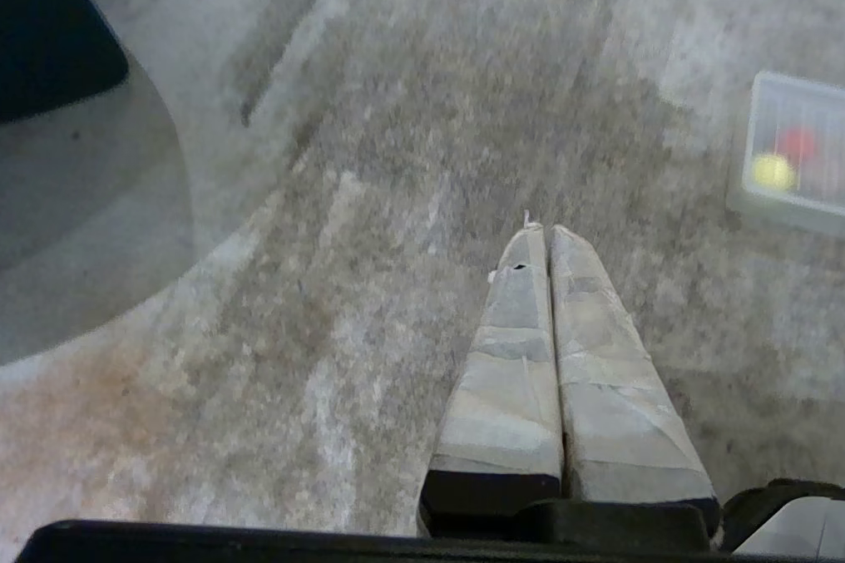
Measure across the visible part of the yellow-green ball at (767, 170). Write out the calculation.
Real span: about 5.9 cm
Edge pixels: (751, 169), (796, 174)
Span in pixels = sqrt((796 - 751)^2 + (174 - 169)^2) = 45 px
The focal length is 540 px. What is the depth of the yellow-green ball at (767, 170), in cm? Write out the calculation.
Distance = focal length * real span / span in pixels = 540 * 5.9 / 45 = 70.8 cm
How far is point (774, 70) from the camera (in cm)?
80.1
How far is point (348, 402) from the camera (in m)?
0.641
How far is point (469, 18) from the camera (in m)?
0.810
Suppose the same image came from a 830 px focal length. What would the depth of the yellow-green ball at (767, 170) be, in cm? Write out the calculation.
Distance = focal length * real span / span in pixels = 830 * 5.9 / 45 = 108.8 cm
